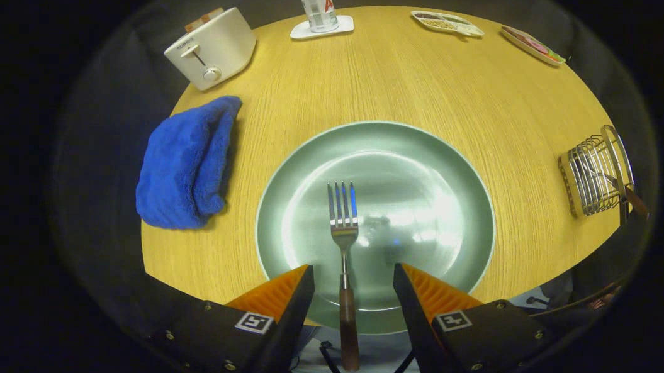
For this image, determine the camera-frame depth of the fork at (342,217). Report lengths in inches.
6.7 in.
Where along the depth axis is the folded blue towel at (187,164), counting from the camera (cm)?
15.5 cm.
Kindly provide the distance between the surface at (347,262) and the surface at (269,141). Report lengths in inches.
6.6 in.
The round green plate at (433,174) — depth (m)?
0.162 m.
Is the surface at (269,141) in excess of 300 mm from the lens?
No.
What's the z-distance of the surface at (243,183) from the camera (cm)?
20.7 cm.
